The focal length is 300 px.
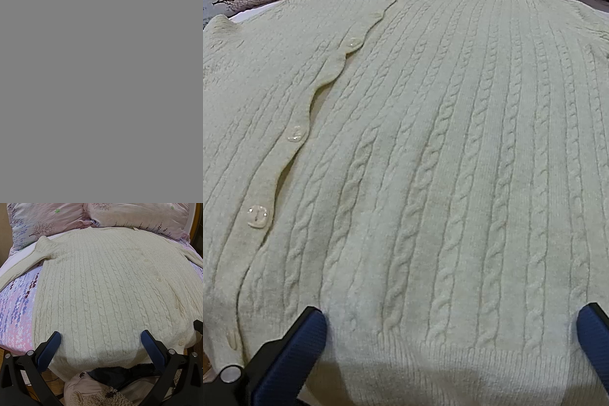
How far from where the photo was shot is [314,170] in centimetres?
15.0

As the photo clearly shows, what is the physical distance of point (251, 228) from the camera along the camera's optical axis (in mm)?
136

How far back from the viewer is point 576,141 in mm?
144

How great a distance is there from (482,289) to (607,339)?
50 mm

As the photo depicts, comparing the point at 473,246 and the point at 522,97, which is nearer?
the point at 473,246

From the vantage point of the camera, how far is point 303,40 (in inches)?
10.03

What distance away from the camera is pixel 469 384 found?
0.09 meters

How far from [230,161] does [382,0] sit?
25.6 centimetres

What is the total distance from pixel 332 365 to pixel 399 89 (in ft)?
0.52

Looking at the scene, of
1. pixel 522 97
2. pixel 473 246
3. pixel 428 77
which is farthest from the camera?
pixel 428 77

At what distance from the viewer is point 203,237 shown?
139 mm

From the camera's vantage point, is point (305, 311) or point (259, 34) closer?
point (305, 311)

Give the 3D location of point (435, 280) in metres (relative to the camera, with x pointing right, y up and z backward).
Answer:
(0.011, -0.030, -0.111)

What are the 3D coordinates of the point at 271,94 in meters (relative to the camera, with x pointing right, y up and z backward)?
(-0.105, 0.084, -0.205)

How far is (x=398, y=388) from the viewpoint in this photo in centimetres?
9.5

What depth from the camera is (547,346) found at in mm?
91

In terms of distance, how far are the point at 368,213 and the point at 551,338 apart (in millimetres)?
91

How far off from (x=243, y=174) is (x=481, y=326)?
0.495ft

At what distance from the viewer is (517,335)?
0.314 ft

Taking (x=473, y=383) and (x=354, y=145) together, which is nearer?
(x=473, y=383)

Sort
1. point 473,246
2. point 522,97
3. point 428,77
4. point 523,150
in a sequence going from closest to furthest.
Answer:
point 473,246 < point 523,150 < point 522,97 < point 428,77

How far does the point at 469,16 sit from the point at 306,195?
0.23 meters

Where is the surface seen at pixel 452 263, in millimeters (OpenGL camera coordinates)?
(18, -23, -115)
